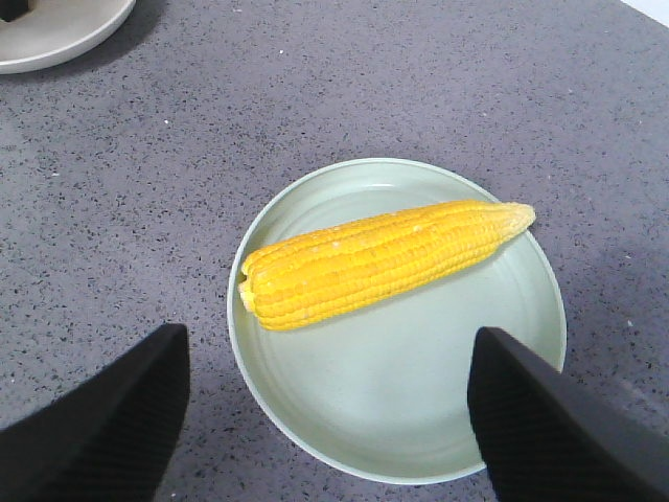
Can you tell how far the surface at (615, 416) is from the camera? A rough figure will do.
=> approximately 8 cm
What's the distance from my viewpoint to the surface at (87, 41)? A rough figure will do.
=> approximately 37 cm
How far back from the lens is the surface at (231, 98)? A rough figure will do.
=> approximately 39 cm
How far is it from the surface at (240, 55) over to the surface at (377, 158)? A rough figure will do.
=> approximately 15 cm
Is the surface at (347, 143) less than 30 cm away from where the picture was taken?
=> no
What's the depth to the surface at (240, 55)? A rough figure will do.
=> approximately 41 cm
